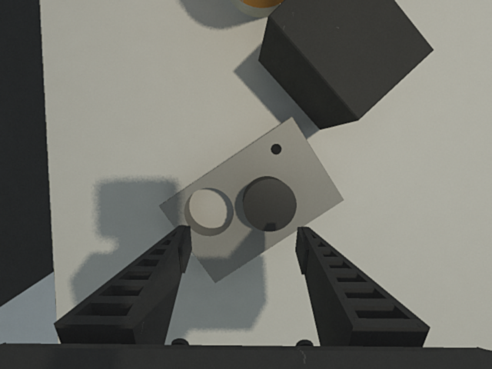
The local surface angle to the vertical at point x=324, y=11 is 90 degrees.
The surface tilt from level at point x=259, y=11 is 90 degrees.
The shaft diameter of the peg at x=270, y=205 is 4 cm.
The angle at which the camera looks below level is 83 degrees.
